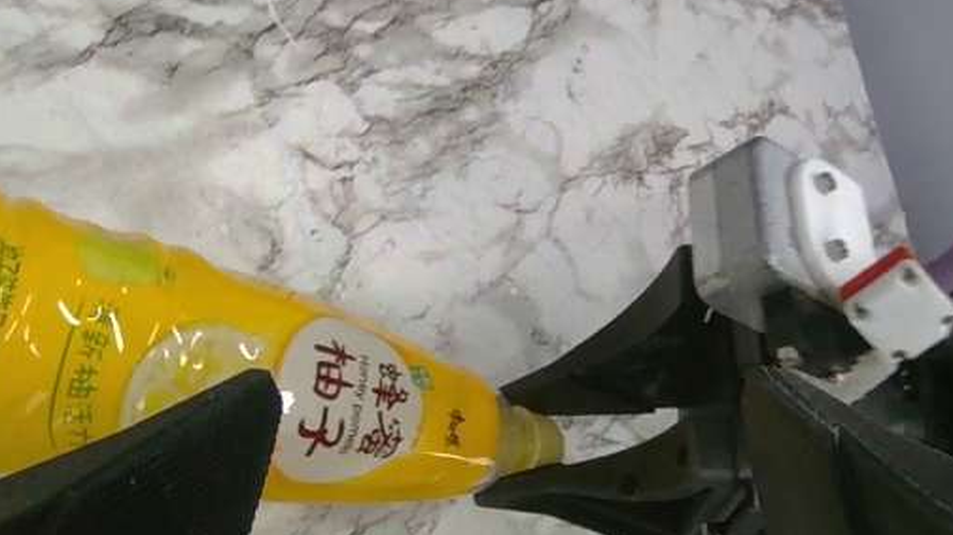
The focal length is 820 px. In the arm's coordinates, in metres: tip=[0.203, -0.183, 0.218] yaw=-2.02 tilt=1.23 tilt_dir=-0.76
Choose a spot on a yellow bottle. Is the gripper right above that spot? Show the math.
Yellow bottle: at (53, 327)
Going straight down, the gripper lands at: (150, 432)
Offset right in the picture ≈ -0.057 m
Offset up in the picture ≈ 0.016 m
Picture right, in the arm's axes = (cos(yaw), sin(yaw)) = (cos(-2.02), sin(-2.02)) = (-0.434, -0.901)
Picture up, in the arm's axes = (-sin(yaw), cos(yaw)) = (0.901, -0.434)
Move = offset right * picture right + offset up * picture up = -0.057 * (-0.434, -0.901) + 0.016 * (0.901, -0.434) = (0.039, 0.044) m
Target = tip + move = (0.203, -0.183) + (0.039, 0.044) = (0.242, -0.139) m
Distance to move = sqrt(0.039^2 + 0.044^2) = 0.059 m
Lined up (within 0.02 m)? 0.059 >= 0.02, so no
